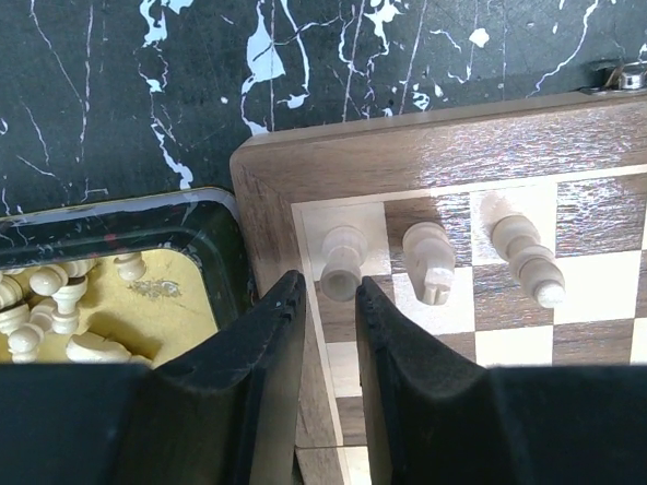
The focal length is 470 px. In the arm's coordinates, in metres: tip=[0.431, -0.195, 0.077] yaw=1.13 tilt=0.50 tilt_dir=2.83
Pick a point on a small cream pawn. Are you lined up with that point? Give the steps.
Small cream pawn: pixel (49, 278)
Where the gripper would land: (328, 283)
Gap right in the picture ≈ -0.115 m
Gap up in the picture ≈ -0.018 m
Picture right, in the arm's axes = (cos(yaw), sin(yaw)) = (cos(1.13), sin(1.13)) = (0.427, 0.904)
Picture up, in the arm's axes = (-sin(yaw), cos(yaw)) = (-0.904, 0.427)
Move = gap right × picture right + gap up × picture up = -0.115 × (0.427, 0.904) + (-0.018) × (-0.904, 0.427) = (-0.033, -0.112) m
Goal = tip + move = (0.431, -0.195) + (-0.033, -0.112) = (0.398, -0.307) m
Distance to move = √((-0.033)² + (-0.112)²) = 0.117 m
Lined up (within 0.02 m)? 0.117 ≥ 0.02, so no
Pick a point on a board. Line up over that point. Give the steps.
Board: pixel (590, 160)
Where the gripper would land: (328, 283)
Gap right in the picture ≈ 0.087 m
Gap up in the picture ≈ 0.033 m
Picture right, in the arm's axes = (cos(yaw), sin(yaw)) = (cos(1.13), sin(1.13)) = (0.427, 0.904)
Picture up, in the arm's axes = (-sin(yaw), cos(yaw)) = (-0.904, 0.427)
Move = gap right × picture right + gap up × picture up = 0.087 × (0.427, 0.904) + 0.033 × (-0.904, 0.427) = (0.007, 0.093) m
Goal = tip + move = (0.431, -0.195) + (0.007, 0.093) = (0.438, -0.102) m
Distance to move = √(0.007² + 0.093²) = 0.093 m
Lined up before the move (within 0.02 m)? 0.093 ≥ 0.02, so no
